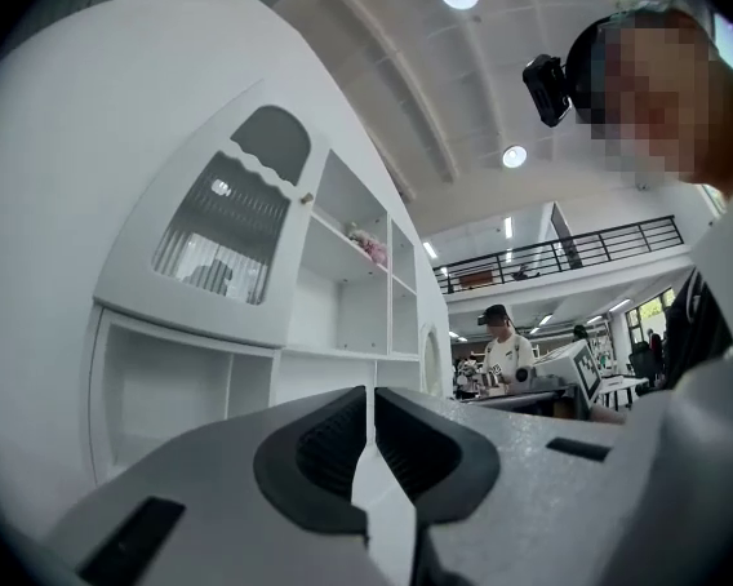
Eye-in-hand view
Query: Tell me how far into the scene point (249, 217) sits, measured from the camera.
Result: around 31.0 centimetres
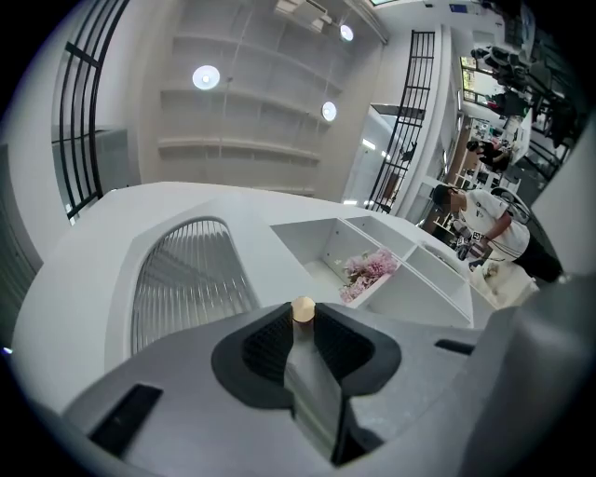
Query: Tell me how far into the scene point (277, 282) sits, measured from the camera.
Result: around 14.2 centimetres
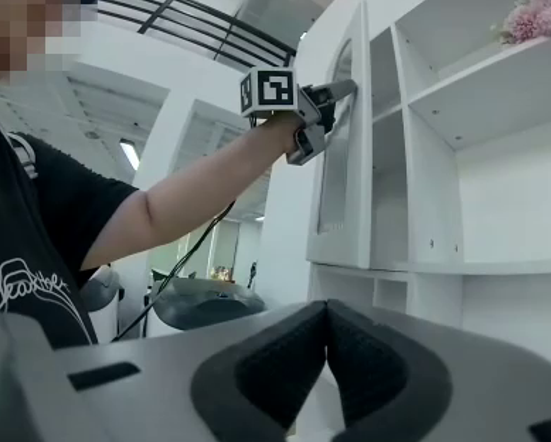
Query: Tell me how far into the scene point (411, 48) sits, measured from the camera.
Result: around 39.3 centimetres
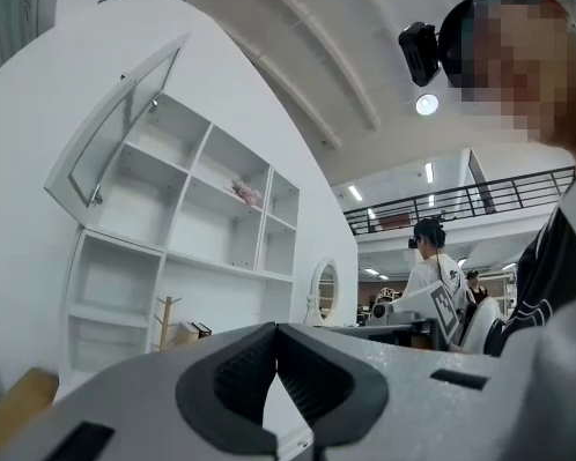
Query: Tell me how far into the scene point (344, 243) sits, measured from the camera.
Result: around 228.9 centimetres
